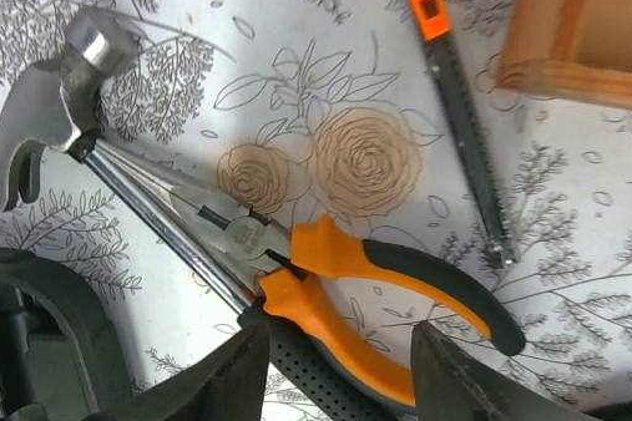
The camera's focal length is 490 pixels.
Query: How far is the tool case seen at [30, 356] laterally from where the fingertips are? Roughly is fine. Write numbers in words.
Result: left by four inches
